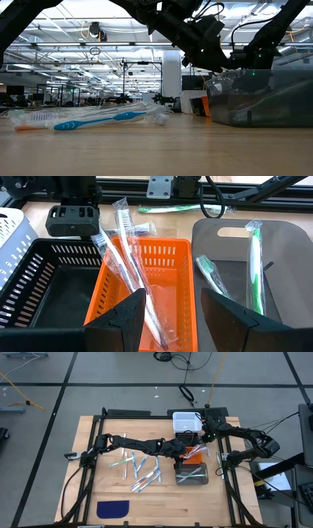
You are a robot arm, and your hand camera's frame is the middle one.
The forward distance from the fingertips along the gripper's axis to the orange basket at (169,273) is 13.5 cm.
